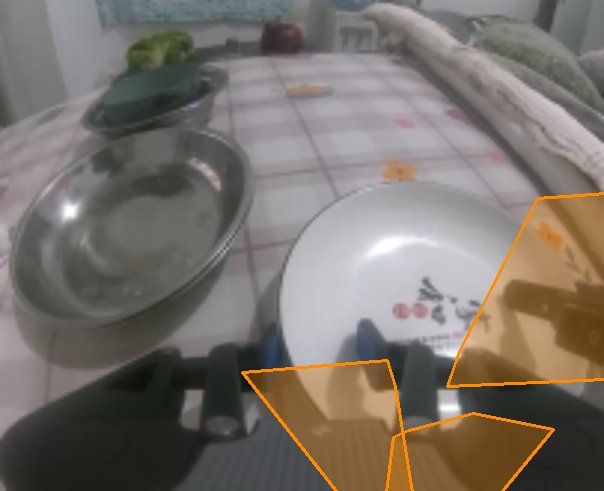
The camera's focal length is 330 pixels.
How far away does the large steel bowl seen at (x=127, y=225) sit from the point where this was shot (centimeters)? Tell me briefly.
I'd say 23.7 centimetres.

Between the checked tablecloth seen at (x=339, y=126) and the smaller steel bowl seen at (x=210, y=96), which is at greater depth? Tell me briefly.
I'd go with the checked tablecloth.

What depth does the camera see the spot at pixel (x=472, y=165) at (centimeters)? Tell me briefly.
Approximately 29.6 centimetres.

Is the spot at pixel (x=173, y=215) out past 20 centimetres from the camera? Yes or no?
Yes

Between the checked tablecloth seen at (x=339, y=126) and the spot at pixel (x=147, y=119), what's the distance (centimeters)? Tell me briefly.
Close to 19.9 centimetres.

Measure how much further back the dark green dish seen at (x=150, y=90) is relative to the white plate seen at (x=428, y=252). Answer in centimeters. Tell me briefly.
7.6 centimetres behind.

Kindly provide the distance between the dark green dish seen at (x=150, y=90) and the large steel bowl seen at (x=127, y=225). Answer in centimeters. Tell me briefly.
approx 15.1 centimetres

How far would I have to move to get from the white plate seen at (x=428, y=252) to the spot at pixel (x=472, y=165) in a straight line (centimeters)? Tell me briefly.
15.1 centimetres

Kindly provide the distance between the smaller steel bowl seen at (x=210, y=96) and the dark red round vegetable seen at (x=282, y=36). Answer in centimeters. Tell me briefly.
~43.3 centimetres

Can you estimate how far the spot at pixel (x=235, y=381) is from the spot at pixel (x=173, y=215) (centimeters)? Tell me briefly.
Roughly 19.1 centimetres.

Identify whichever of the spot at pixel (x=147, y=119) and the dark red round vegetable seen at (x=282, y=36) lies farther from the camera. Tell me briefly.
The dark red round vegetable seen at (x=282, y=36) is deeper.

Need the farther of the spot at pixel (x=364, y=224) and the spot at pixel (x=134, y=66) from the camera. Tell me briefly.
the spot at pixel (x=134, y=66)

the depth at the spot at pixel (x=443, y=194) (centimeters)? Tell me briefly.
The spot at pixel (x=443, y=194) sits about 21.3 centimetres away.

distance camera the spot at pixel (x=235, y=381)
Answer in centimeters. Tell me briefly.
Close to 7.9 centimetres.

